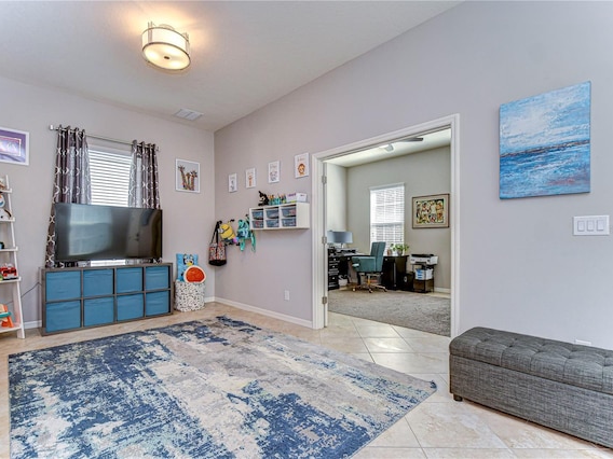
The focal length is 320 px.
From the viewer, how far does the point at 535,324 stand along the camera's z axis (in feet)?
7.44

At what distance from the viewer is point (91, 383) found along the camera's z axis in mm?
2378

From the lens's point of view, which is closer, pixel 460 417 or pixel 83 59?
pixel 460 417

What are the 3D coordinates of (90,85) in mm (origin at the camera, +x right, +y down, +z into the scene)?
(-2648, -1761, 3888)

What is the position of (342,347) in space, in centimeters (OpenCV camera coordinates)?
(36, 117, 320)

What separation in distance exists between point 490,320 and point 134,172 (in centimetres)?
471

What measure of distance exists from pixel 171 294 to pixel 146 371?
2.10 meters

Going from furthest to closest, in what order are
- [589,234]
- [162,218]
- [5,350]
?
[162,218], [5,350], [589,234]

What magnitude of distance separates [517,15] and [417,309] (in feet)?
12.2

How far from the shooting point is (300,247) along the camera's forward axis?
4089 mm

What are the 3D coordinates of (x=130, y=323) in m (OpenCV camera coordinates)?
(-2.28, 1.22, 4.11)

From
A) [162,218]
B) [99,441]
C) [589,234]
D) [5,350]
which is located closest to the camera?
[99,441]

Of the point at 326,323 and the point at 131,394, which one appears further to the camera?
the point at 326,323

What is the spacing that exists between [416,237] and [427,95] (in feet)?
15.0

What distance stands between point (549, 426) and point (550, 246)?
111 cm

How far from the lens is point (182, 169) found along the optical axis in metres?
5.22

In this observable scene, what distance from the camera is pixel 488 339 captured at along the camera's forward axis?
7.00 feet

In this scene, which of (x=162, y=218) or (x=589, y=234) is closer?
(x=589, y=234)

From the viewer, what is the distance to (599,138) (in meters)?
2.03

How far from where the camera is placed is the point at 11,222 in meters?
3.52

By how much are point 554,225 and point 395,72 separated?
1938mm

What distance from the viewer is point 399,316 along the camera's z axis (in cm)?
444

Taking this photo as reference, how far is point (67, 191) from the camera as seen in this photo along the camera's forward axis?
401 cm
